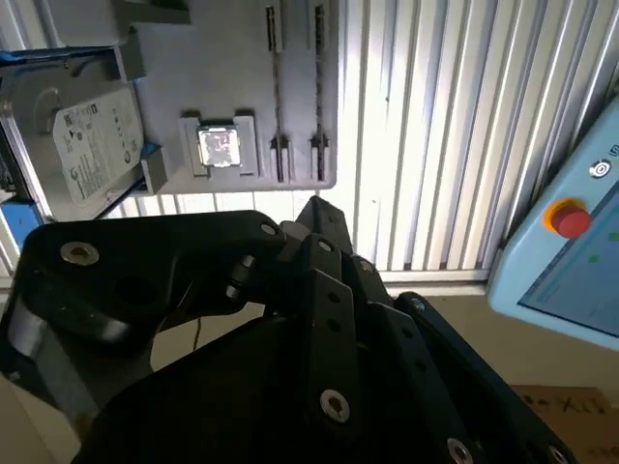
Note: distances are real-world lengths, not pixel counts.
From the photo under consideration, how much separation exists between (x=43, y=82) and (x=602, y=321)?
0.548m

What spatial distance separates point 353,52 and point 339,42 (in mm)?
14

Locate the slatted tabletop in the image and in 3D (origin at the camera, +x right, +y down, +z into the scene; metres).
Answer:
(435, 126), at (0.116, -0.096, 0.347)

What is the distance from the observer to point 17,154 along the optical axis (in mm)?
199

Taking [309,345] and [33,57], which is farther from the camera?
[33,57]

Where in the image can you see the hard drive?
[93, 146]

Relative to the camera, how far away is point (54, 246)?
7.0 centimetres

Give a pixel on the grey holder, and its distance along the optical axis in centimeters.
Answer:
(232, 69), 31.3 centimeters

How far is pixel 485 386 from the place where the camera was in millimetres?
88

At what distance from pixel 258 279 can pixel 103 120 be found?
23.0 cm

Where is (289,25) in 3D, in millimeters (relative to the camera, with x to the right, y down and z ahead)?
(-15, -161, 298)

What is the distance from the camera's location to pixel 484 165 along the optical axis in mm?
368

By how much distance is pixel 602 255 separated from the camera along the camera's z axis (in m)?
0.376

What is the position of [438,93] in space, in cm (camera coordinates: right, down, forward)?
(11.4, -12.1, 33.3)

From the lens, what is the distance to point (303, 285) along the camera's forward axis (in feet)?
0.312

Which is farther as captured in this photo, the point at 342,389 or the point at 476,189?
the point at 476,189

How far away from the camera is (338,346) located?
7.7cm

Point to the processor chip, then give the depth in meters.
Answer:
(218, 148), 0.334 meters

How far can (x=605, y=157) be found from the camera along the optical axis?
1.075 feet

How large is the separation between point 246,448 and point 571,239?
40.7 cm

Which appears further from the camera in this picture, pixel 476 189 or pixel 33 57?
pixel 476 189
